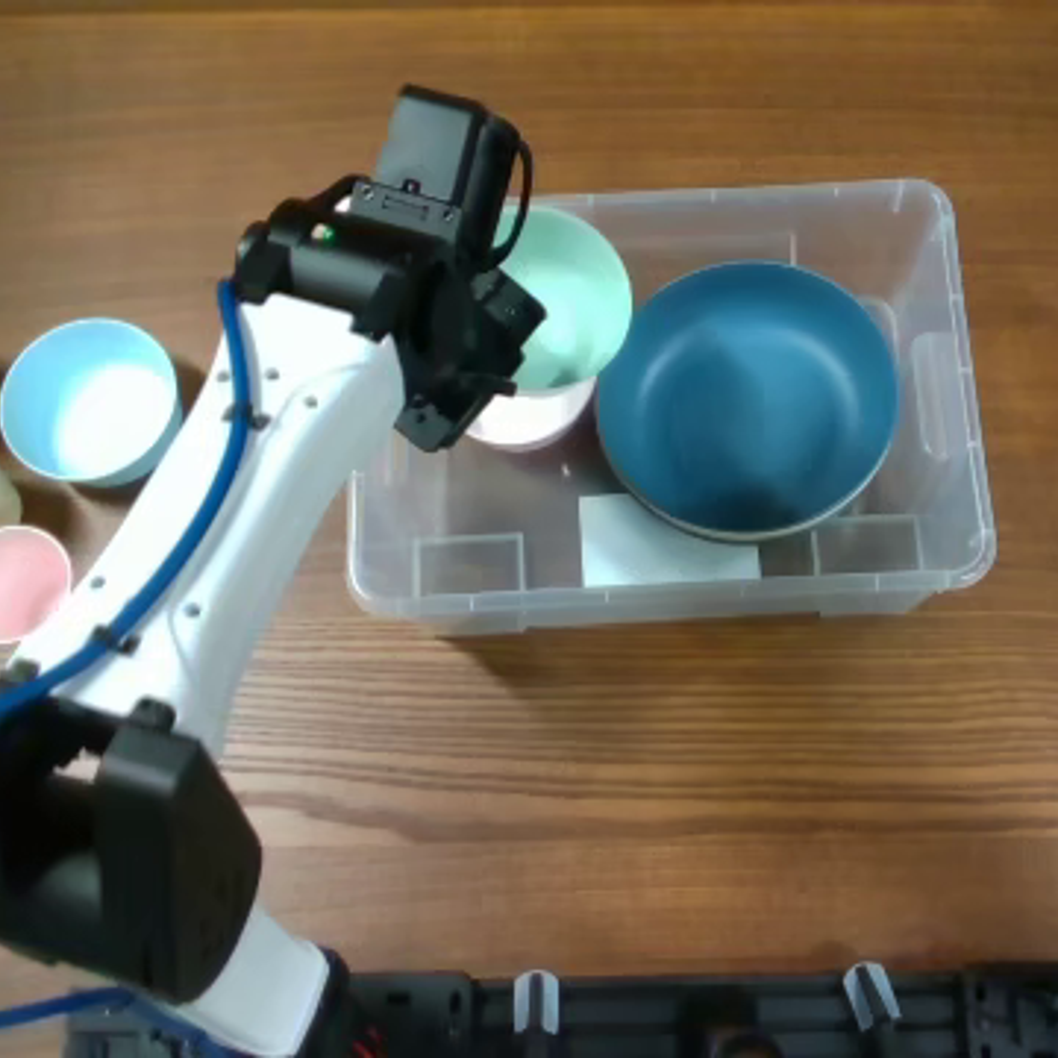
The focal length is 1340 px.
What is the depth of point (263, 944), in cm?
60.4
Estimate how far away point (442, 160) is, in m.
0.589
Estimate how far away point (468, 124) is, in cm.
59.0
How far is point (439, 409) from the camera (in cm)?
71.3
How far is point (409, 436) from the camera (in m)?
0.714
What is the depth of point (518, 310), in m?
0.712
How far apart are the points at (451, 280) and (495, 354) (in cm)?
16.0
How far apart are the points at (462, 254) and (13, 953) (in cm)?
34.5
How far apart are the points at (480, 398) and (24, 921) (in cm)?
35.5
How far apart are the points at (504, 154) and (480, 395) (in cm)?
14.3
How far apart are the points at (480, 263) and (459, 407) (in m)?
0.077
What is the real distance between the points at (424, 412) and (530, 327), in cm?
7.2
